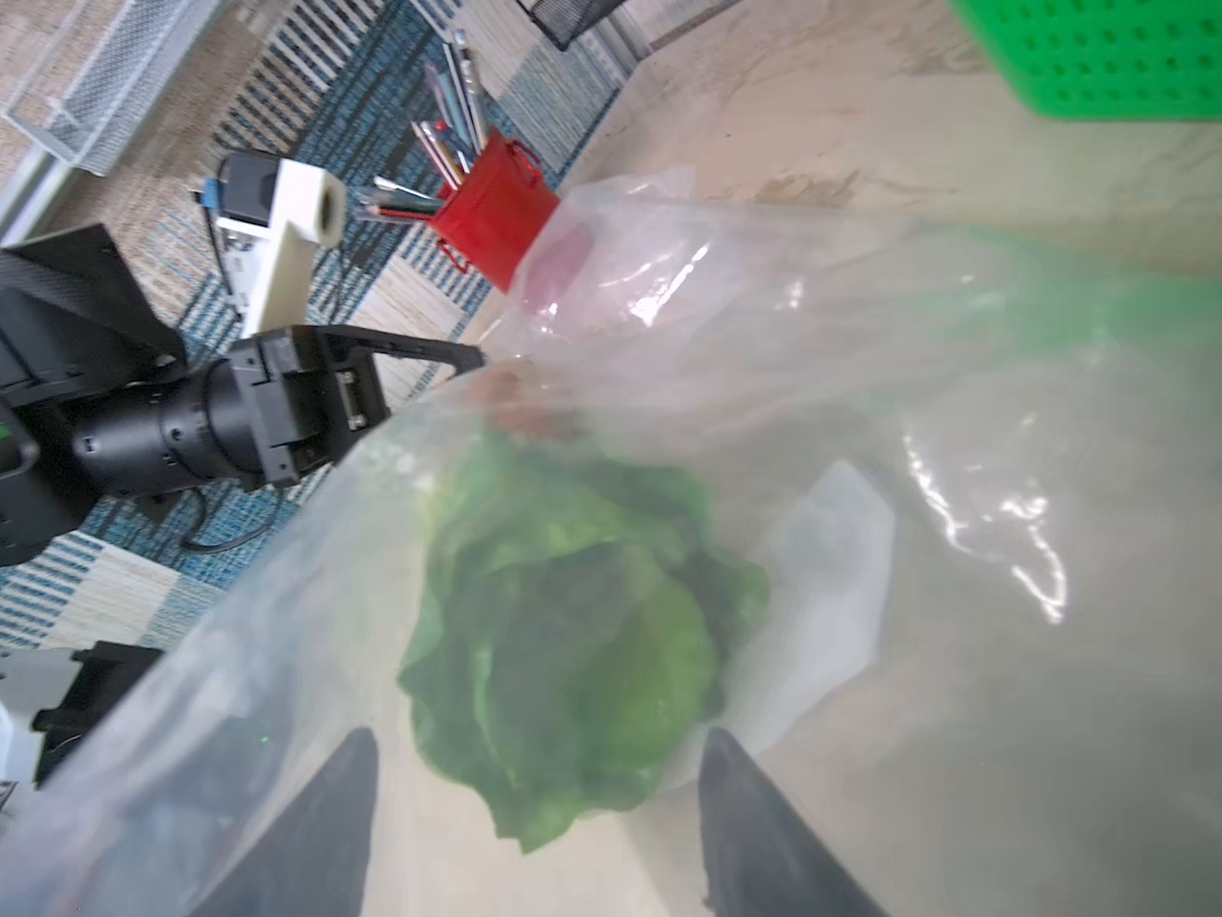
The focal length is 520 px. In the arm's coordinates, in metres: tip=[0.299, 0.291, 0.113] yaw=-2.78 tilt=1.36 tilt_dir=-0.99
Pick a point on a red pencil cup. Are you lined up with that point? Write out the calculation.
Red pencil cup: pixel (493, 214)
Spot straight below the gripper: (800, 856)
Gap right in the picture ≈ -0.066 m
Gap up in the picture ≈ 0.390 m
Picture right, in the arm's axes = (cos(yaw), sin(yaw)) = (cos(-2.78), sin(-2.78)) = (-0.935, -0.354)
Picture up, in the arm's axes = (-sin(yaw), cos(yaw)) = (0.354, -0.935)
Move = gap right × picture right + gap up × picture up = -0.066 × (-0.935, -0.354) + 0.390 × (0.354, -0.935) = (0.200, -0.341) m
Goal = tip + move = (0.299, 0.291) + (0.200, -0.341) = (0.499, -0.050) m
Distance to move = √(0.200² + (-0.341)²) = 0.395 m
Lined up (within 0.02 m)? 0.395 ≥ 0.02, so no
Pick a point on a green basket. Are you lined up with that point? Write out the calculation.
Green basket: pixel (1097, 59)
Spot straight below the gripper: (800, 856)
Gap right in the picture ≈ 0.169 m
Gap up in the picture ≈ 0.156 m
Picture right, in the arm's axes = (cos(yaw), sin(yaw)) = (cos(-2.78), sin(-2.78)) = (-0.935, -0.354)
Picture up, in the arm's axes = (-sin(yaw), cos(yaw)) = (0.354, -0.935)
Move = gap right × picture right + gap up × picture up = 0.169 × (-0.935, -0.354) + 0.156 × (0.354, -0.935) = (-0.103, -0.206) m
Goal = tip + move = (0.299, 0.291) + (-0.103, -0.206) = (0.196, 0.085) m
Distance to move = √((-0.103)² + (-0.206)²) = 0.230 m
Lined up (within 0.02 m)? 0.230 ≥ 0.02, so no
